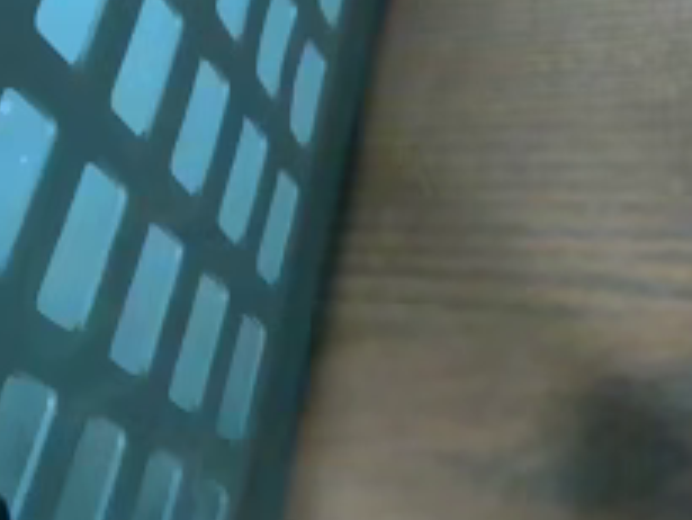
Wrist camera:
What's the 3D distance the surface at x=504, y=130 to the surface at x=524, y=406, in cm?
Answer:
7.9
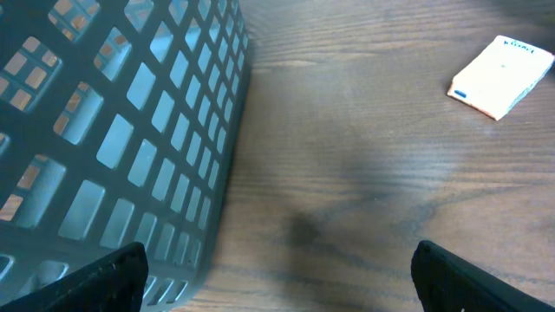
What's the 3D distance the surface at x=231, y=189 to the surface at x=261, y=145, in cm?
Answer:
5.8
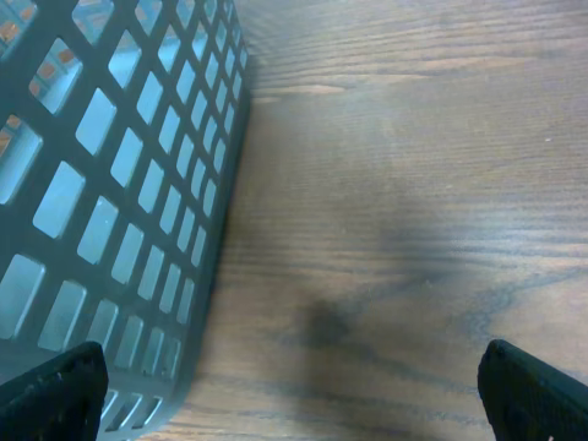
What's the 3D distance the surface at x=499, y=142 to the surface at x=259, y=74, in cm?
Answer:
22.6
